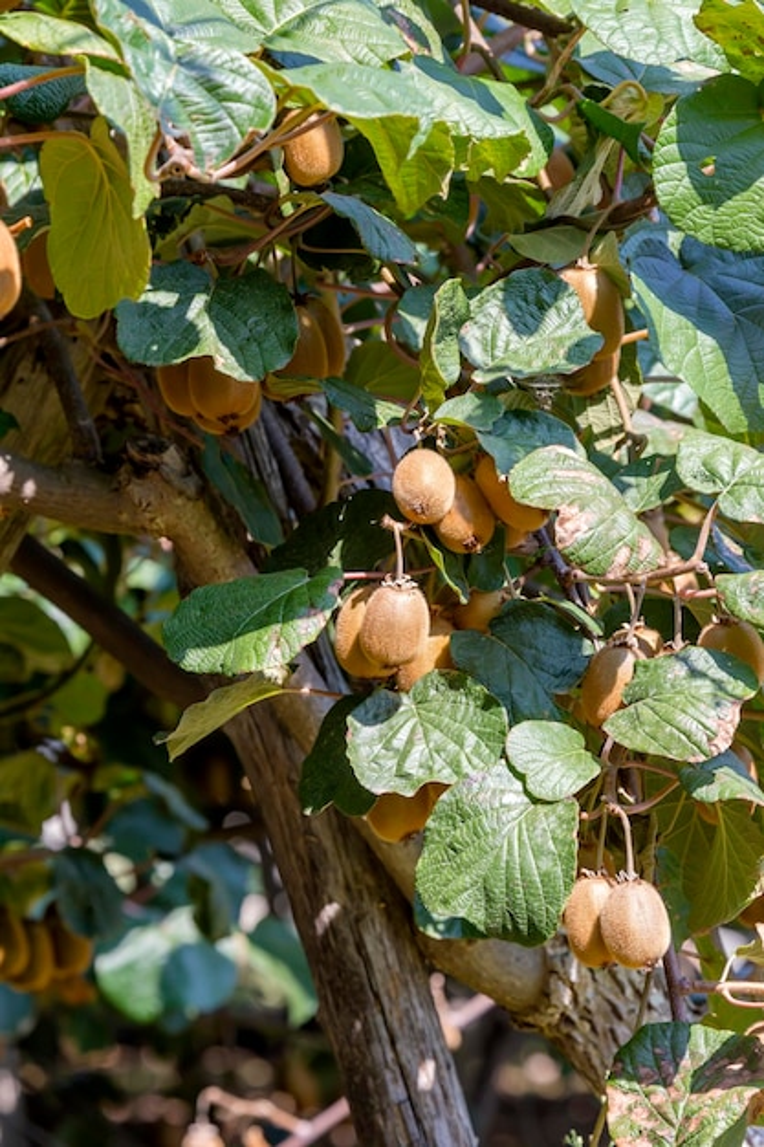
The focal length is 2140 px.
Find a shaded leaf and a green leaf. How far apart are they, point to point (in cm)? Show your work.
Shaded leaf: pixel (499, 858), depth ≈ 144.4 cm
Green leaf: pixel (92, 222), depth ≈ 148.8 cm
Offset in the image plane ≈ 51.7 cm
Depth offset = 148.8 - 144.4 = 4.4 cm
Straight-line distance = √(offset in the image plane² + depth offset²) = √(51.7² + 4.4²) = 51.9 cm
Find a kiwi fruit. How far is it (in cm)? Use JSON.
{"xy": [598, 305], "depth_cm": 156.9}
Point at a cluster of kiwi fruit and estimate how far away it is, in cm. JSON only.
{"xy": [616, 920], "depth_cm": 143.3}
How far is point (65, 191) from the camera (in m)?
1.49
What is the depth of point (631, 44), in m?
1.51
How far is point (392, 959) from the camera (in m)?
1.90
